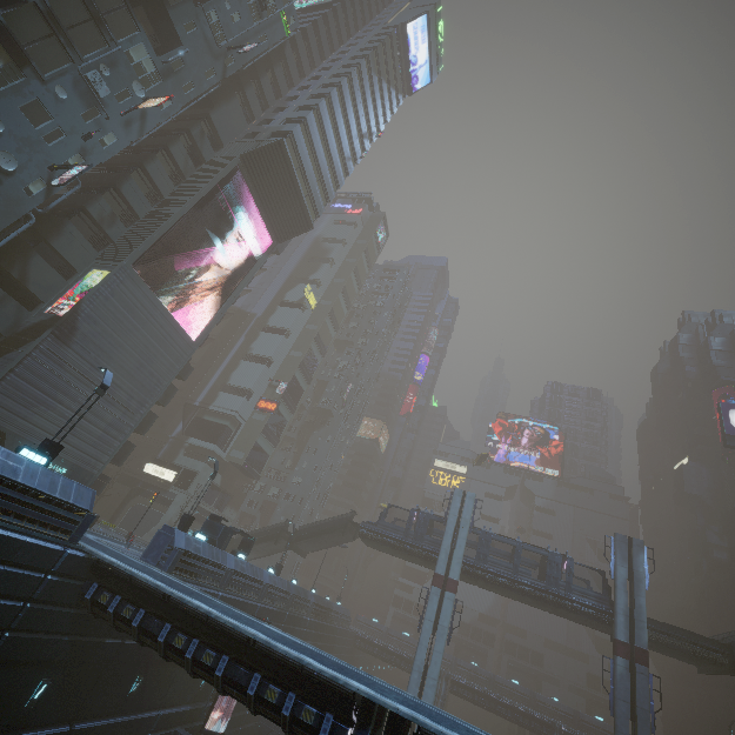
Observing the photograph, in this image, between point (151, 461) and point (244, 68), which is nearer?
point (244, 68)

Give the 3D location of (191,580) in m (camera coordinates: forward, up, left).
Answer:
(21.92, -12.32, 10.24)

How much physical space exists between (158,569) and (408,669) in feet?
155

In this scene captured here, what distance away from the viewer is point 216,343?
6157cm

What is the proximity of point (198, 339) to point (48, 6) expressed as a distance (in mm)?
21627

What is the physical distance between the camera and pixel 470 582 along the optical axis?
37141 mm

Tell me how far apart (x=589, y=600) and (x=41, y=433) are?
4231 centimetres

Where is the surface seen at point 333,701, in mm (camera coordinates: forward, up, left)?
(11545, -10182, 1050)

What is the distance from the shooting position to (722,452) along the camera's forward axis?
72.6 metres

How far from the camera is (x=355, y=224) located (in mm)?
76724

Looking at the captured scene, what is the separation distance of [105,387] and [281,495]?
51772 mm

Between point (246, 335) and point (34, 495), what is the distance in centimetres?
4917

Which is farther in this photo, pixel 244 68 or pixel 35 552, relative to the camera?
pixel 244 68

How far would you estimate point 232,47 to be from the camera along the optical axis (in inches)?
1269

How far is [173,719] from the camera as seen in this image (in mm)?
21906

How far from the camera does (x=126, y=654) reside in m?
18.1

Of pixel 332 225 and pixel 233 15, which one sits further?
pixel 332 225

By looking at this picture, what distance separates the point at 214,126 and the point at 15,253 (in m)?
20.5

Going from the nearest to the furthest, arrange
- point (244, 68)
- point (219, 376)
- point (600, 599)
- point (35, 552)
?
point (35, 552)
point (600, 599)
point (244, 68)
point (219, 376)

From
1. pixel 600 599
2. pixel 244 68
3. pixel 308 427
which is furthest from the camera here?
pixel 308 427

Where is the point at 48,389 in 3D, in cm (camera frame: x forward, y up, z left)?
(2305, -134, 1947)

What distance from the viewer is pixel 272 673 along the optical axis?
1241 centimetres

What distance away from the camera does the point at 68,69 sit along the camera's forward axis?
2246 cm
